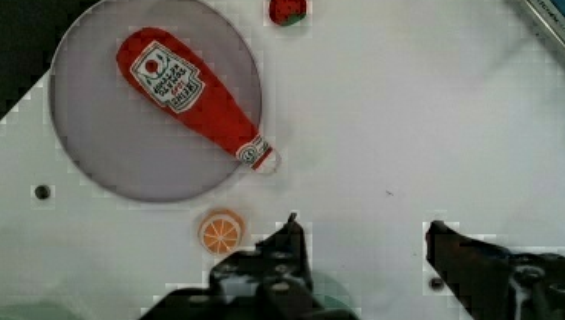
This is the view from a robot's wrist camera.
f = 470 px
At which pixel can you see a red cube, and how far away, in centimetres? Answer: I can't tell, because I don't see any red cube.
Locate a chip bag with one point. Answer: There isn't a chip bag in this view.
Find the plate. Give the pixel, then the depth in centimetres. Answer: 109,150, 53.3 centimetres
